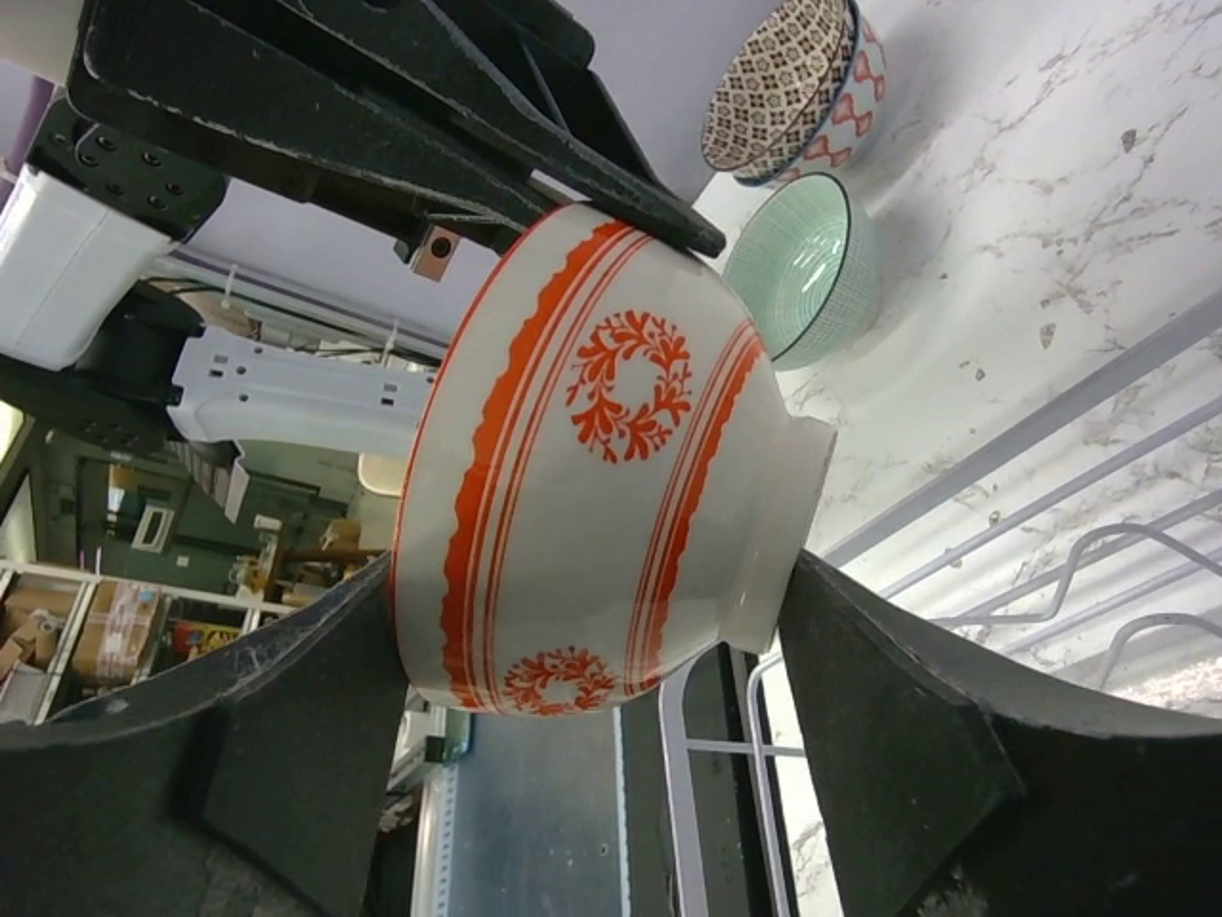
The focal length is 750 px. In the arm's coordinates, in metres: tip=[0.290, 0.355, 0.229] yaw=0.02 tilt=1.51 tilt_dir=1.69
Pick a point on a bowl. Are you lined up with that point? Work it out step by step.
Bowl: at (608, 501)
Spot straight below the gripper: (1159, 708)
Gap right in the image ≈ 0.029 m (measured parallel to the ground, though from here the point appears left of the landing spot)
Gap up in the image ≈ -0.006 m (measured parallel to the ground, though from here the point appears above the landing spot)
Image right, in the arm's axes = (cos(yaw), sin(yaw)) = (cos(0.02), sin(0.02)) = (1.000, 0.020)
Image up, in the arm's axes = (-sin(yaw), cos(yaw)) = (-0.020, 1.000)
Move = gap right × image right + gap up × image up = 0.029 × (1.000, 0.020) + (-0.006) × (-0.020, 1.000) = (0.029, -0.005) m
Goal = tip + move = (0.290, 0.355) + (0.029, -0.005) = (0.319, 0.350) m
Length of the move = √(0.029² + (-0.005)²) = 0.029 m
Lined up (within 0.02 m)? 0.029 ≥ 0.02, so no
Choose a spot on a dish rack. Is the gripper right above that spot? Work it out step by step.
Dish rack: at (1079, 581)
Spot straight below the gripper: (1159, 708)
Gap right in the image ≈ -0.011 m
Gap up in the image ≈ 0.050 m
Image right, in the arm's axes = (cos(yaw), sin(yaw)) = (cos(0.02), sin(0.02)) = (1.000, 0.020)
Image up, in the arm's axes = (-sin(yaw), cos(yaw)) = (-0.020, 1.000)
Move = gap right × image right + gap up × image up = -0.011 × (1.000, 0.020) + 0.050 × (-0.020, 1.000) = (-0.012, 0.050) m
Goal = tip + move = (0.290, 0.355) + (-0.012, 0.050) = (0.278, 0.405) m
Length of the move = √((-0.012)² + 0.050²) = 0.051 m
Lined up (within 0.02 m)? 0.051 ≥ 0.02, so no
